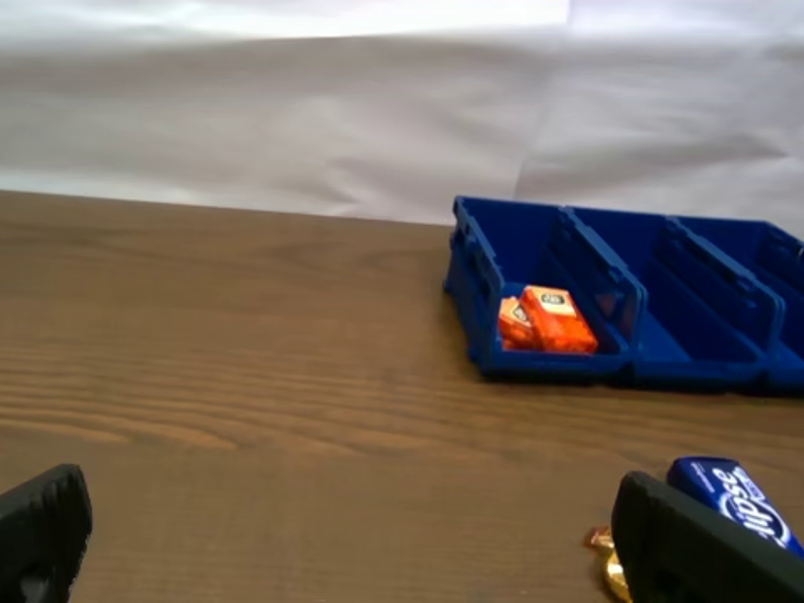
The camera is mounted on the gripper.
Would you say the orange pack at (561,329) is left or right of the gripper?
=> right
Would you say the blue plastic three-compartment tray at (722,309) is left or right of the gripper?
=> right
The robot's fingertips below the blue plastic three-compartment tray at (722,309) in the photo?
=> yes
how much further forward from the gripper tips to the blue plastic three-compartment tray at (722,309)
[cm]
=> roughly 31.0 cm
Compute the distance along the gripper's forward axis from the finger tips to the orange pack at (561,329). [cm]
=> roughly 27.1 cm
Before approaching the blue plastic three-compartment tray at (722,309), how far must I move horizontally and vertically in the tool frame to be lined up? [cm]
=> 27.0 cm to the right, then 11.2 cm down
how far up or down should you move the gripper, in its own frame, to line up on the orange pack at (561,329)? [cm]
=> 11.3 cm down
